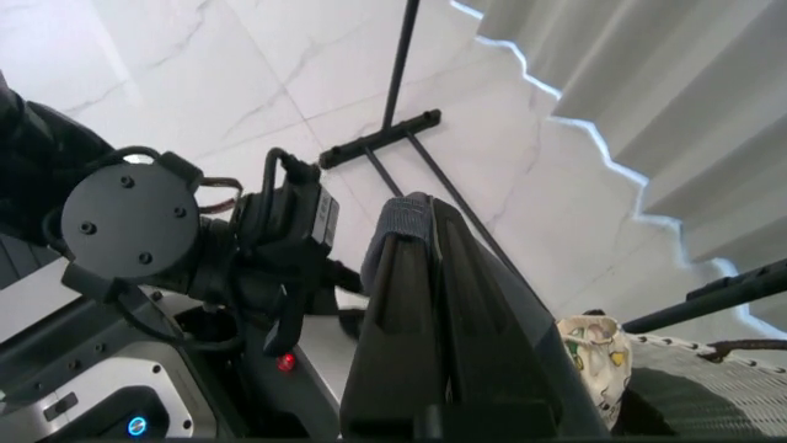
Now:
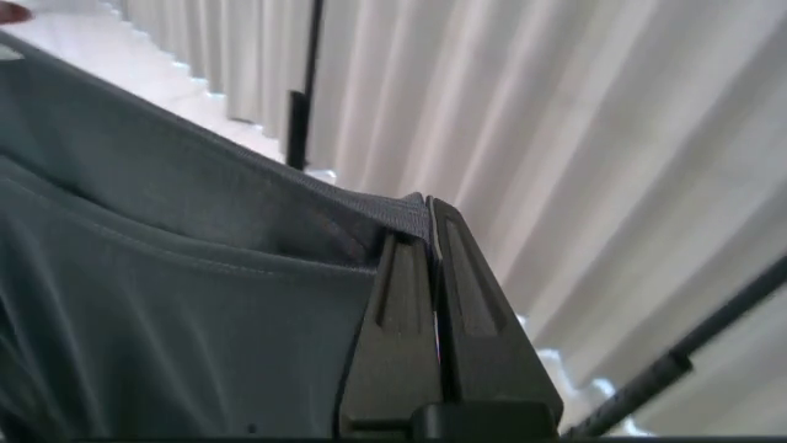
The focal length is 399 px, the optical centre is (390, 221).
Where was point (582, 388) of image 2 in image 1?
[698, 262]
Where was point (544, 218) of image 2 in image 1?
[733, 50]
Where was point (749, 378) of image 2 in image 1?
out of view
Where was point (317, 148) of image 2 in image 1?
out of view
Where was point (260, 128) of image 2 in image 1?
out of view
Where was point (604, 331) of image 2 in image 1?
[757, 205]
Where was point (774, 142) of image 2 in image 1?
out of view
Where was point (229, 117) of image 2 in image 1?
out of view
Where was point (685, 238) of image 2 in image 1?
out of view
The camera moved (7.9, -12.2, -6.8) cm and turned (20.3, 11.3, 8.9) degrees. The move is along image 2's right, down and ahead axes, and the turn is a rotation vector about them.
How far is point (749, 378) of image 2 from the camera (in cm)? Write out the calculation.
Match in image 1: out of view, so can't triangulate
Depth ≈ 95.9 cm
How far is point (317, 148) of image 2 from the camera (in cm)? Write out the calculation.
Match in image 1: out of view, so can't triangulate
Depth ≈ 176.9 cm
